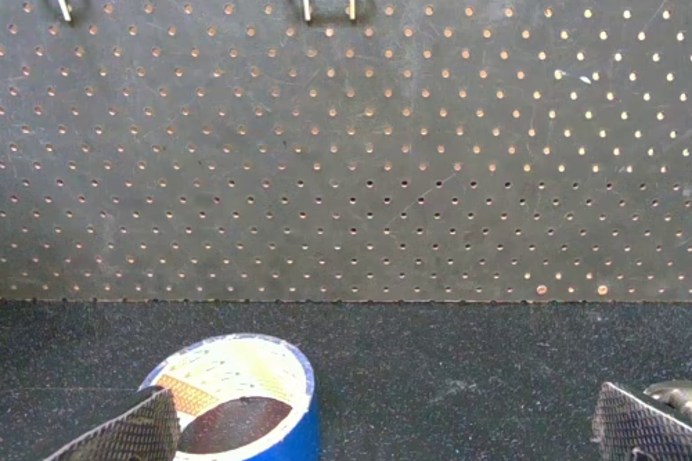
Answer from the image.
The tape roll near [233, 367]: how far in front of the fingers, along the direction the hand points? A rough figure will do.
14 cm or so.
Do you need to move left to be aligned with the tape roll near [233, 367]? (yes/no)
yes
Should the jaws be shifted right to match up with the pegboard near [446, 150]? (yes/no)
yes
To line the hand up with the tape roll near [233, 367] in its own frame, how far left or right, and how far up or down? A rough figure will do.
You'd move 10 cm to the left and 12 cm down.
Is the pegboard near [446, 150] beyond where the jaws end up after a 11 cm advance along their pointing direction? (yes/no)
yes
